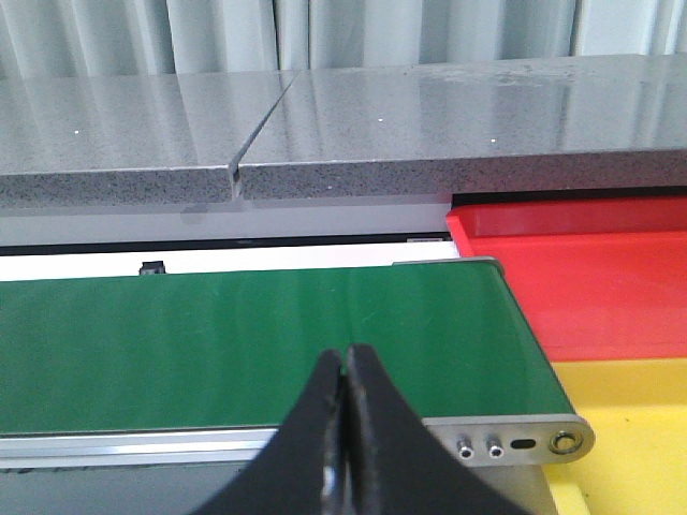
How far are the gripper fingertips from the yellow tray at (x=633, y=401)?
Approx. 29.6 centimetres.
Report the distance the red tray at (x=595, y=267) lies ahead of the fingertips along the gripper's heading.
Approx. 36.3 centimetres.
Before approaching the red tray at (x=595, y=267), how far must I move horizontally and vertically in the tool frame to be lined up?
23.2 centimetres to the right, then 12.4 centimetres down.
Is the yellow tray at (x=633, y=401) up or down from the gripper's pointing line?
Down.
